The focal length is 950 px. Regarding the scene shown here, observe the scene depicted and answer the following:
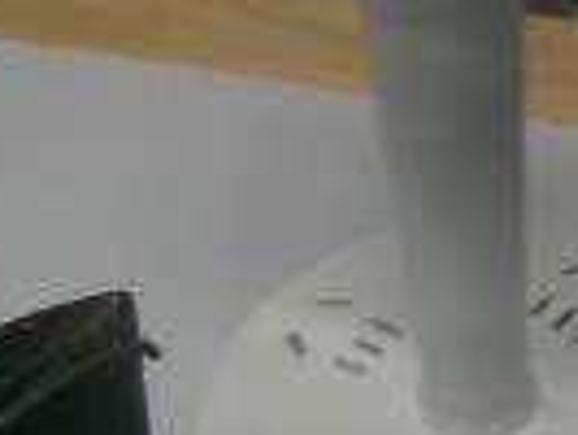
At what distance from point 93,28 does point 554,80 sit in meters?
0.203

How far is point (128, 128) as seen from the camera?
33.8 cm

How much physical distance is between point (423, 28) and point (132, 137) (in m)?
0.216

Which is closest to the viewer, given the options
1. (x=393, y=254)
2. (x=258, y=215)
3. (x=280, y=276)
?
(x=393, y=254)

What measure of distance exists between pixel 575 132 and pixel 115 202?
14.5 cm

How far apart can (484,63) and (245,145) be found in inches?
7.59

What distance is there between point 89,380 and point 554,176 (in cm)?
22.3

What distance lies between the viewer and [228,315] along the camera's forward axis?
260 mm

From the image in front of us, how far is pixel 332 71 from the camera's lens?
384 mm

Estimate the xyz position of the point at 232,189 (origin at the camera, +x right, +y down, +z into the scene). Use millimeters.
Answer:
(-16, -8, 302)

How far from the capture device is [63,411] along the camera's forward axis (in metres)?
0.079

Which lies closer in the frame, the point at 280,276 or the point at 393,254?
the point at 393,254

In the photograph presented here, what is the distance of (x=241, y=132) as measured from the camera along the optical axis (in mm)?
325

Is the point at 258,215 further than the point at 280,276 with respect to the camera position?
Yes

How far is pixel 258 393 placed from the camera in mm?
199

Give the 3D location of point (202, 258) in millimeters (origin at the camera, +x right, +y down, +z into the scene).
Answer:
(-23, 12, 280)

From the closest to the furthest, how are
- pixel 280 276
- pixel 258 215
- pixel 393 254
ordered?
pixel 393 254 < pixel 280 276 < pixel 258 215

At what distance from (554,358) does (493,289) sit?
42mm

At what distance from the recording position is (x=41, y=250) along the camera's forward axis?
0.296 meters

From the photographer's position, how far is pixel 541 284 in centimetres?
20.6

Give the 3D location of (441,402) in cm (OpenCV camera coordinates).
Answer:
(2.9, 3.5, 17.7)

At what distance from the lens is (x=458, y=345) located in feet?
0.542
